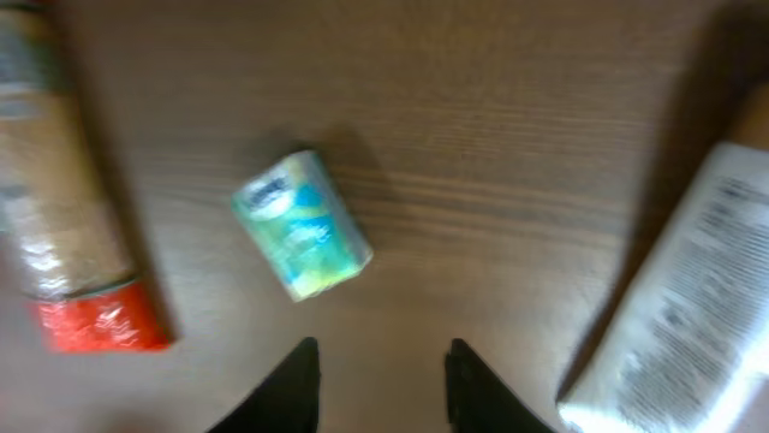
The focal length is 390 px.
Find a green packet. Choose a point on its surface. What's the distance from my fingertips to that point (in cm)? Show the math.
Where the fingertips would meet: pixel (380, 358), depth ≈ 9.5 cm
Green packet: pixel (290, 211), depth ≈ 21.1 cm
Forward = object depth - fingertip depth = 21.1 - 9.5 = 11.6 cm
Right of the fingertips ≈ -4.9 cm
Down from the fingertips ≈ -3.7 cm
Total distance = sqrt(forward^2 + right^2 + down^2) = sqrt(11.6^2 + (-4.9)^2 + (-3.7)^2) = 13.1 cm
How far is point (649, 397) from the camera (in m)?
0.200
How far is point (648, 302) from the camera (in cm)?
20.3
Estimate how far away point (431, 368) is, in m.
0.264
